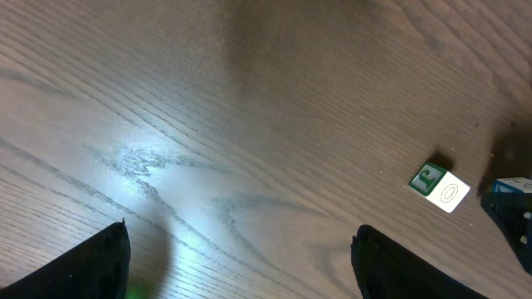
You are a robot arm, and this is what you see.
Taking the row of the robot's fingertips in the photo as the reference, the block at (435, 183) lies above it.
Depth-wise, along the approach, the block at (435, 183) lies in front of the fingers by 149 millimeters.
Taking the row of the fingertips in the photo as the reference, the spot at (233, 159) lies above it.
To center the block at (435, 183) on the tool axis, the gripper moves 175 millimeters to the right and 84 millimeters down.
